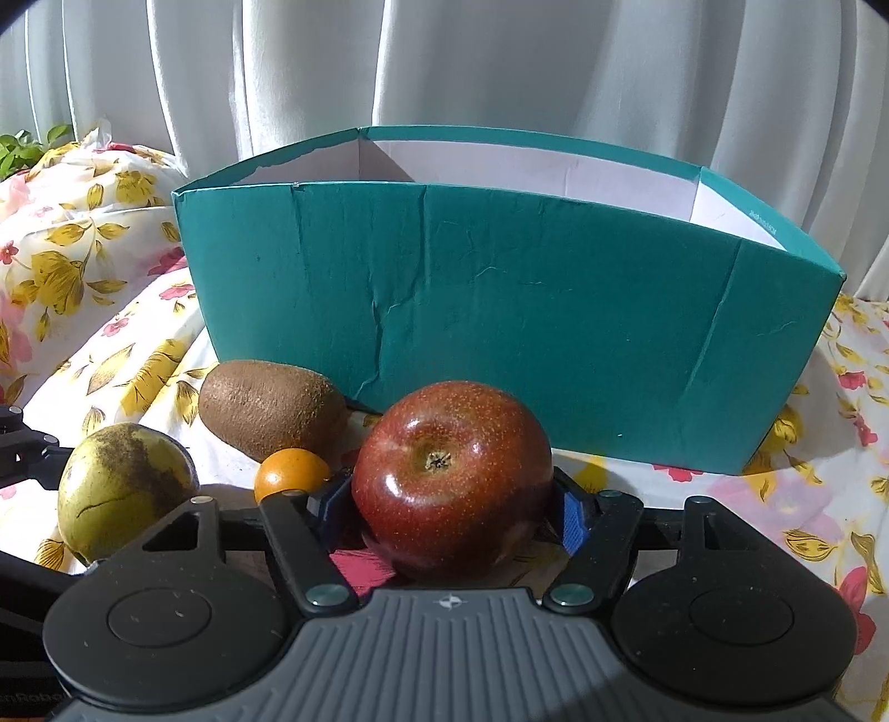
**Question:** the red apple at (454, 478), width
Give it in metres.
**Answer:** approximately 0.058 m

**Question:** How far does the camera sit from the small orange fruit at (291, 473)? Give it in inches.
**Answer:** approximately 5.0 in

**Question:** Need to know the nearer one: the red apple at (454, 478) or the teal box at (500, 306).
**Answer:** the red apple

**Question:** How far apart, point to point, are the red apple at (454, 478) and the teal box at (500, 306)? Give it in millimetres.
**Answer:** approximately 65 mm

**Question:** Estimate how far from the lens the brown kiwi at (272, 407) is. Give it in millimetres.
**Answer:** approximately 153 mm

